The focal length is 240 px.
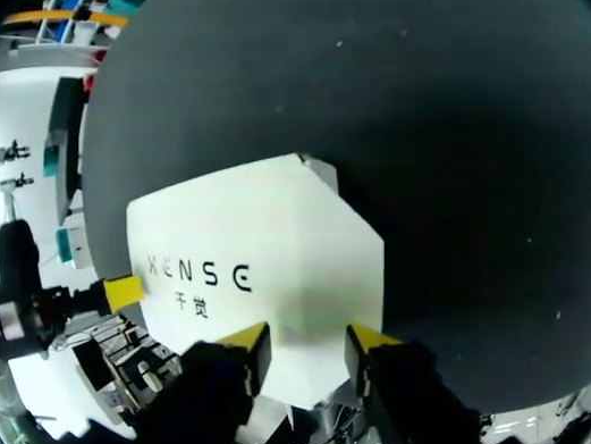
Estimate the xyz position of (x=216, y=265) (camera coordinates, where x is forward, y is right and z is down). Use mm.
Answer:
(132, -46, 25)

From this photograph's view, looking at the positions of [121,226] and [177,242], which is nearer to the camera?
[177,242]

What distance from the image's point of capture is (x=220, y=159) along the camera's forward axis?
182 millimetres

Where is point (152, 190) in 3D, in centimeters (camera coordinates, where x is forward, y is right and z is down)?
(24.2, -16.8, -3.9)

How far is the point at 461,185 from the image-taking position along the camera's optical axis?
104mm

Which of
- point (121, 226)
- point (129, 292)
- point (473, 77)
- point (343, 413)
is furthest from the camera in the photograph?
point (343, 413)

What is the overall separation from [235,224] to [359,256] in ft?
0.21

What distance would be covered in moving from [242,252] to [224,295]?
1.27 inches

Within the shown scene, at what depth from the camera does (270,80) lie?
0.15m

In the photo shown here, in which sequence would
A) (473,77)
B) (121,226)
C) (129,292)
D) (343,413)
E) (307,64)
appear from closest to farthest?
(473,77), (307,64), (129,292), (121,226), (343,413)

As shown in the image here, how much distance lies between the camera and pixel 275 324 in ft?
0.38

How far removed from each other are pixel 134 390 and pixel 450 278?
10.961 ft

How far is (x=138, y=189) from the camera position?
262 millimetres

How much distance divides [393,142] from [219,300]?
137 mm

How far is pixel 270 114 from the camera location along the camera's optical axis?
154 millimetres

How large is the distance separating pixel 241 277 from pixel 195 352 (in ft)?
0.18

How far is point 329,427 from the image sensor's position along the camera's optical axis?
73.8 cm

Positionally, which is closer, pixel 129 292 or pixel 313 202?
pixel 313 202

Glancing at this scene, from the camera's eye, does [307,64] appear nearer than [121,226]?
Yes

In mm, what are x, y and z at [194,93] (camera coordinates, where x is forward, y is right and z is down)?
(190, -98, -124)

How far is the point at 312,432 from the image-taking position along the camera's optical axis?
73.5 cm

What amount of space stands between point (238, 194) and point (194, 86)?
0.503 feet

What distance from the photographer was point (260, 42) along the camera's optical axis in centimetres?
15.0
